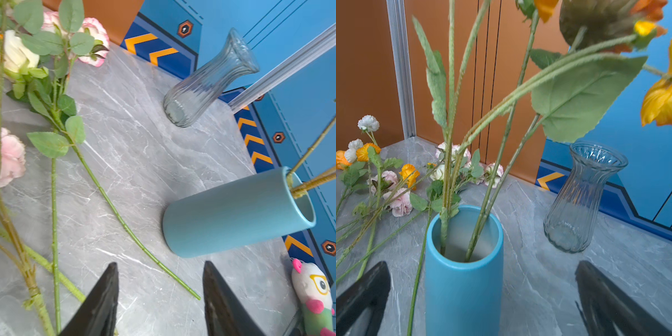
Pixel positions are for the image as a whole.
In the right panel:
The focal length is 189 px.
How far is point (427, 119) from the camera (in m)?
0.83
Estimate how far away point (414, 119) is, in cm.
87.4
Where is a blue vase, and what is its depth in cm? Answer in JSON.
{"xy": [464, 279], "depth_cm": 14.9}
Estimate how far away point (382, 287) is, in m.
0.09
